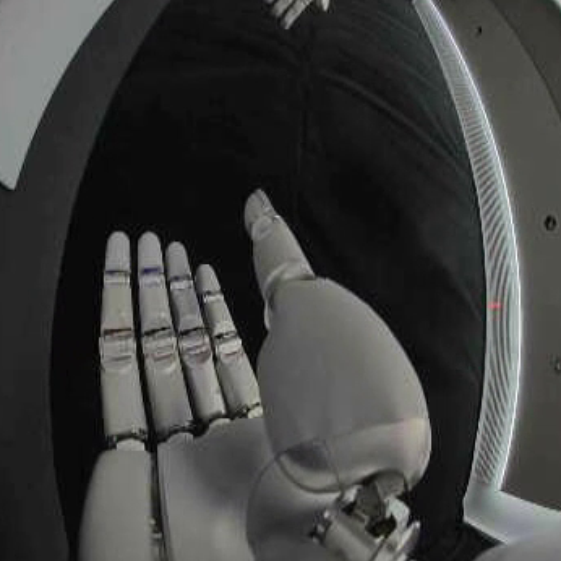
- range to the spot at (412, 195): 35 in
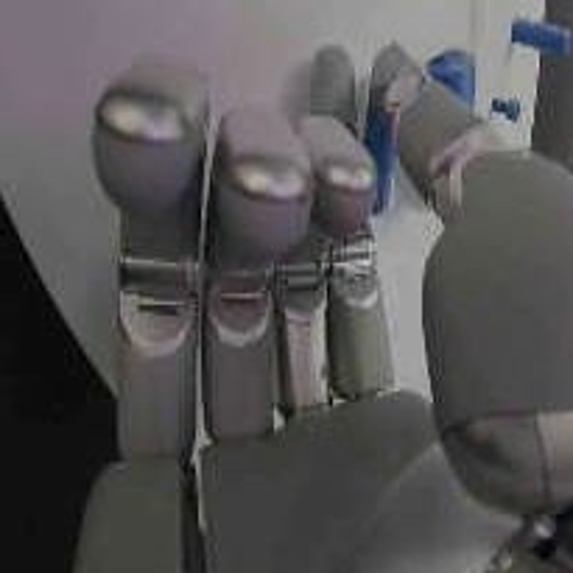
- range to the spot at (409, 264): 9 in
